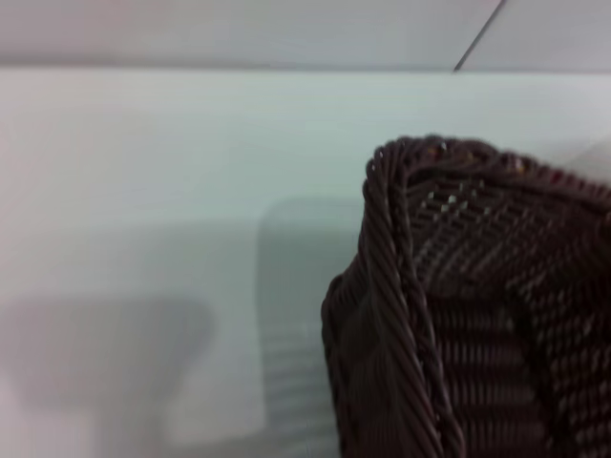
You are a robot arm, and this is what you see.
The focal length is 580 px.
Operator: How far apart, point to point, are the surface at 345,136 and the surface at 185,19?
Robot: 13.9 cm.
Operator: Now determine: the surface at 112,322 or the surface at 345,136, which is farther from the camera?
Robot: The surface at 345,136.
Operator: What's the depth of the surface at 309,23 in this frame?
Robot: 41.2 cm.
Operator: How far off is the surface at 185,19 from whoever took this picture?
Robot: 38.6 cm.
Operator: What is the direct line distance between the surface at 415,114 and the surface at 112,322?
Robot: 28.2 cm.
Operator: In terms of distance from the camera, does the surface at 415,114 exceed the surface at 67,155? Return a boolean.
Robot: True
